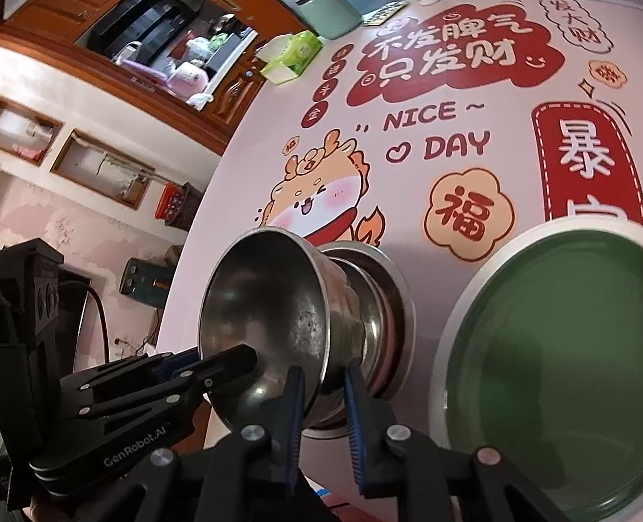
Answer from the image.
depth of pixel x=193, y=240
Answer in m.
Roughly 0.583 metres from the viewpoint.
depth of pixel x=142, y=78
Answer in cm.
Around 100.3 centimetres.
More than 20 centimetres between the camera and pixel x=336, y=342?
No
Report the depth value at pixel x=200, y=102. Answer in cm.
Somewhere near 124.4 centimetres.
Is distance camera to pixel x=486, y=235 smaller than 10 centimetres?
No
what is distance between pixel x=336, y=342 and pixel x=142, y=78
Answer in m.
roughly 1.506 metres
